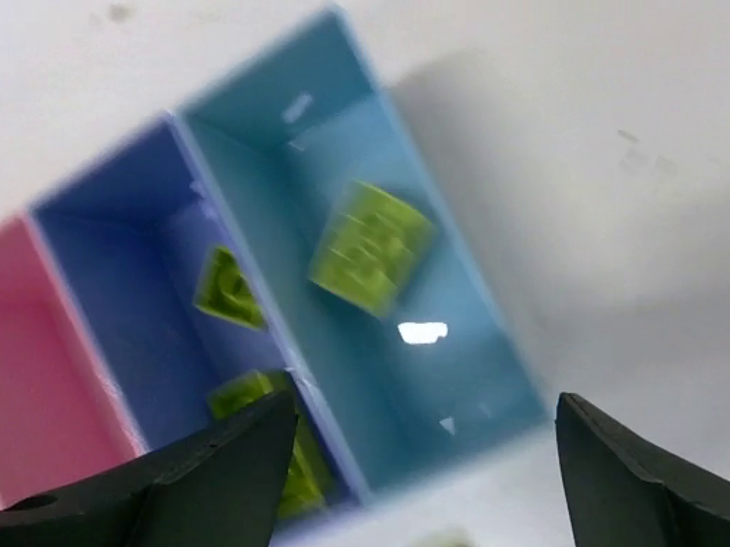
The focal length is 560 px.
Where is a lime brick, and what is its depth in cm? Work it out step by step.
Pixel: (372, 248)
Edges: (342, 298), (399, 198)
Apparent size = √((399 − 342)² + (298 − 198)²) = 115 px
Real size ≈ 4.8 cm
Depth = focal length × real size / apparent size = 560 × 4.8 / 115 = 23.4 cm
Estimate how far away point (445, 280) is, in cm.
25.9
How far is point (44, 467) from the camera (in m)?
0.25
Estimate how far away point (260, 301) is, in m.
0.20
